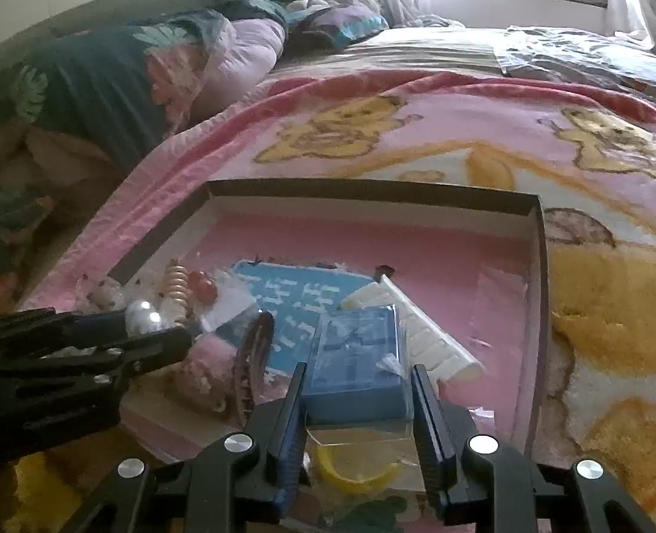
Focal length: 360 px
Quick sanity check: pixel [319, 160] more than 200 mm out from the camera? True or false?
True
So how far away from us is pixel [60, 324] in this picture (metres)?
0.162 m
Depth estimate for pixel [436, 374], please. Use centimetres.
13.5 cm
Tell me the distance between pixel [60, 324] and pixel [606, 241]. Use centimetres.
37.1 cm
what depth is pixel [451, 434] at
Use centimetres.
7.7 cm
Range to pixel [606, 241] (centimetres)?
21.6 cm
